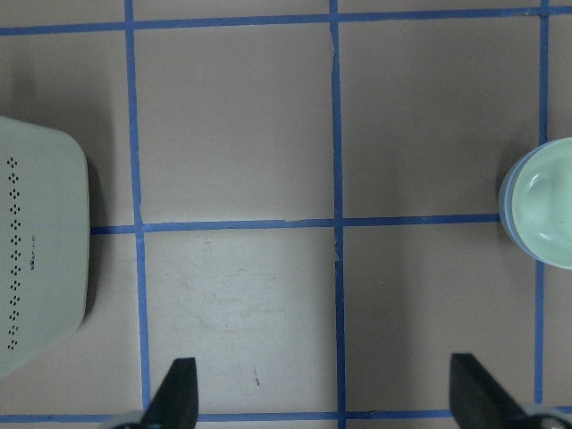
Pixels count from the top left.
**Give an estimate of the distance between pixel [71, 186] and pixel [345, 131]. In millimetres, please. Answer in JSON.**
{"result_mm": 309}

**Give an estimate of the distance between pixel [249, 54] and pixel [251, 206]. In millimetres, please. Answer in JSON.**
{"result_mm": 178}

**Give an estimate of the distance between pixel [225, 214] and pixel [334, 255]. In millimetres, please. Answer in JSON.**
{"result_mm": 139}

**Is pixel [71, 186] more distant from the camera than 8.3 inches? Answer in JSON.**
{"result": true}

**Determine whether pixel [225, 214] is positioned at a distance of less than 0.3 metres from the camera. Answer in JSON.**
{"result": false}

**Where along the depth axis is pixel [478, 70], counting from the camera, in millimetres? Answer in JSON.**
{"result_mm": 481}

